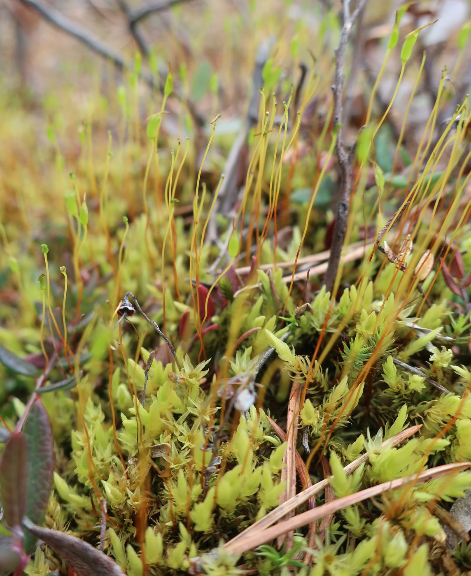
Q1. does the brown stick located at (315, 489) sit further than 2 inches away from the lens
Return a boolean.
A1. true

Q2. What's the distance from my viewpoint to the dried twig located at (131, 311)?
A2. 4.1 inches

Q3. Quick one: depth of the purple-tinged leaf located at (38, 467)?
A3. 4.0 inches

